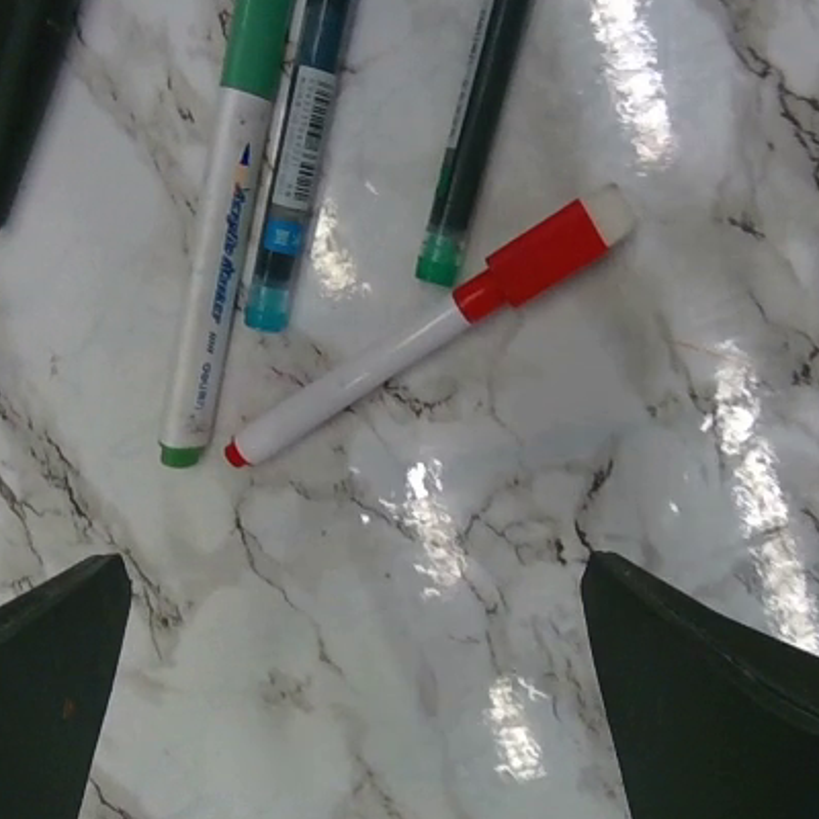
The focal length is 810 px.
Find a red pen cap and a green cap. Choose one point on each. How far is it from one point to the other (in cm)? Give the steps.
Red pen cap: at (586, 228), depth ~ 16.8 cm
Green cap: at (263, 64), depth ~ 17.6 cm
Gap across the image ~ 7.9 cm
Depth gap = 17.6 - 16.8 = 0.8 cm
Distance = sqrt(gap across the image**2 + depth gap**2) = sqrt(7.9**2 + 0.8**2) = 7.9 cm
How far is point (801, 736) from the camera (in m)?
0.071
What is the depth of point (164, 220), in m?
0.200
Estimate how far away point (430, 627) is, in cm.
21.4
